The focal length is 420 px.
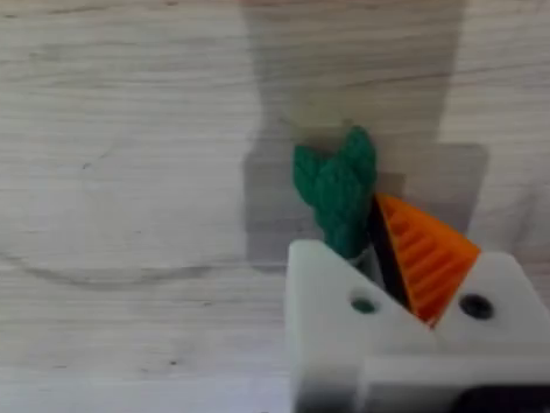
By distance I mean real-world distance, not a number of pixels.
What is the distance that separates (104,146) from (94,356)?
116 millimetres

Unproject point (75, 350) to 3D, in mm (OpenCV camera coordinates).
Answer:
(-102, 73, 214)

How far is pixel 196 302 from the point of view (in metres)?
0.20

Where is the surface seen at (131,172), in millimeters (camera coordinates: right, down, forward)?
(-57, -14, 168)

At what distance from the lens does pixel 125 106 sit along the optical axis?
156 millimetres

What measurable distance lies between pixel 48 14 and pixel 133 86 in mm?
34

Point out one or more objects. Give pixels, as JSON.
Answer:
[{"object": "vegetable", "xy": [336, 188]}]

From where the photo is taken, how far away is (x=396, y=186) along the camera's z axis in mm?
181

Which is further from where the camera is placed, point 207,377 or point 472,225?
point 207,377

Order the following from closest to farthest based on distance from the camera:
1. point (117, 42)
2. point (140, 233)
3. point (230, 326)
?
point (117, 42)
point (140, 233)
point (230, 326)

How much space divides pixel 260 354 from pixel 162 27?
0.16m

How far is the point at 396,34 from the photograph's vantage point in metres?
0.14

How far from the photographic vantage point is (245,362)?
220mm

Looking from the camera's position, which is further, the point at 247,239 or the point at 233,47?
the point at 247,239

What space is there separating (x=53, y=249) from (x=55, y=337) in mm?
55

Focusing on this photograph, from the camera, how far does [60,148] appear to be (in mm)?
163

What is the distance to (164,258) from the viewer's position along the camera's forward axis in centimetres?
18.8

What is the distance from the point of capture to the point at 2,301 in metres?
0.20
